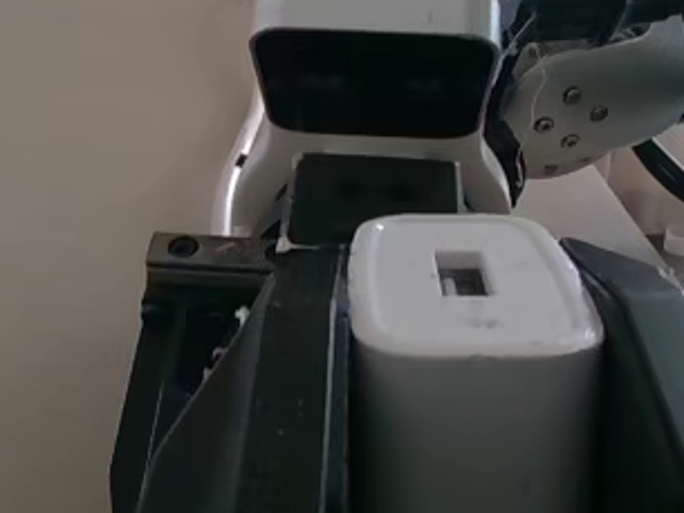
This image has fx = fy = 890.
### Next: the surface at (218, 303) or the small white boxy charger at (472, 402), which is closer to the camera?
the small white boxy charger at (472, 402)

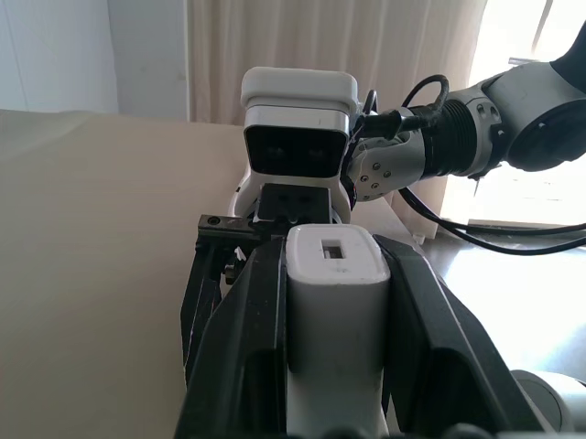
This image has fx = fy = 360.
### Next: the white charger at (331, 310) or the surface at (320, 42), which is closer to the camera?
the white charger at (331, 310)

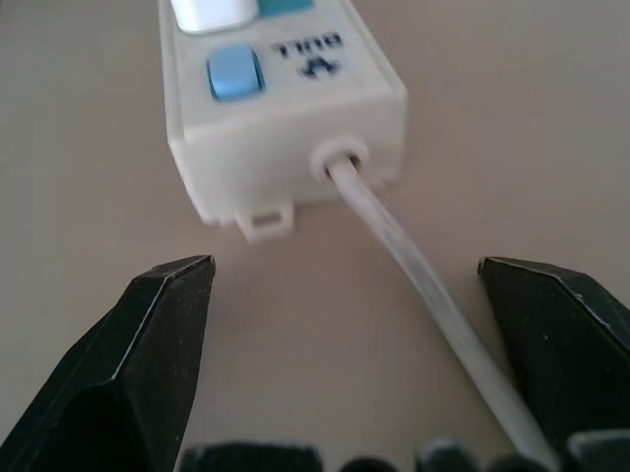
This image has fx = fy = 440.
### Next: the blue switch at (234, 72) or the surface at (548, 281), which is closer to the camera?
the surface at (548, 281)

